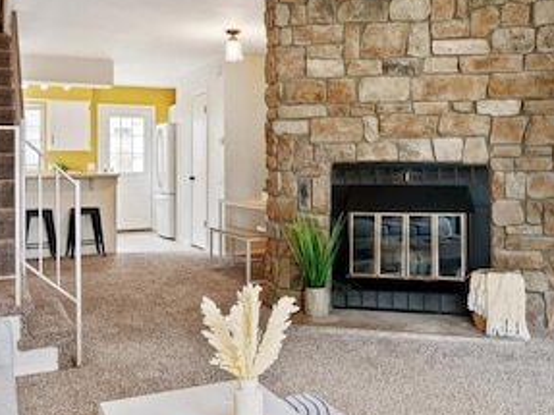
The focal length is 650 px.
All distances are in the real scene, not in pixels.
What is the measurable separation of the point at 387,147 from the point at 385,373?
168cm

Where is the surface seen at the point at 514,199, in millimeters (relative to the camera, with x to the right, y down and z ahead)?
(1585, -55, 4223)

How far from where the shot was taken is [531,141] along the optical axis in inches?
164

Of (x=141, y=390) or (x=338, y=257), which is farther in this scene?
(x=338, y=257)

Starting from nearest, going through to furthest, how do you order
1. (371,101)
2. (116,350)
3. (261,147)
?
(116,350) < (371,101) < (261,147)

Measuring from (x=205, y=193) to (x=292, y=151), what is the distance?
356 centimetres

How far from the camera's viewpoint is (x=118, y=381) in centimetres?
325

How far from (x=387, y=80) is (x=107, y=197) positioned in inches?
171

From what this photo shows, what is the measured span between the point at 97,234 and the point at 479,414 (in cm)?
566

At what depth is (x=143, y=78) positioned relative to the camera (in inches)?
360

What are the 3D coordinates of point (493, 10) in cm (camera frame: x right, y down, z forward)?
(145, -131, 416)

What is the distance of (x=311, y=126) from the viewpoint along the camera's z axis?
4558 mm

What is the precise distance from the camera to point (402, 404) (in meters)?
2.90

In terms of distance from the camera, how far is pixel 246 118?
7.18 meters

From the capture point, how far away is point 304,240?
4.34 meters

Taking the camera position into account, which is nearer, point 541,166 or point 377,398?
point 377,398

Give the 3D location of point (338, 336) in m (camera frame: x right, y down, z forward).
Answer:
(0.39, 0.79, 4.06)

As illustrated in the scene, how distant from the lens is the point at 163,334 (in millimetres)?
4076

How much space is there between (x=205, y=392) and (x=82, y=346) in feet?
5.42

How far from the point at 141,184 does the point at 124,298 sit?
17.2 ft

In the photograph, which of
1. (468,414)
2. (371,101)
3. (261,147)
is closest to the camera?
(468,414)

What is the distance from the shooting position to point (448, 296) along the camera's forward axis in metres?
4.43
